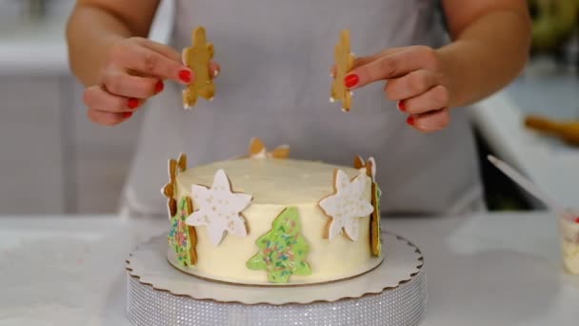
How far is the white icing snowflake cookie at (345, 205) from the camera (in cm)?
129.2
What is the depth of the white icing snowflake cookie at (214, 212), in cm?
128.0
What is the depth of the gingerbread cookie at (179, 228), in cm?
131.6
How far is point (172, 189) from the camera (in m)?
1.37
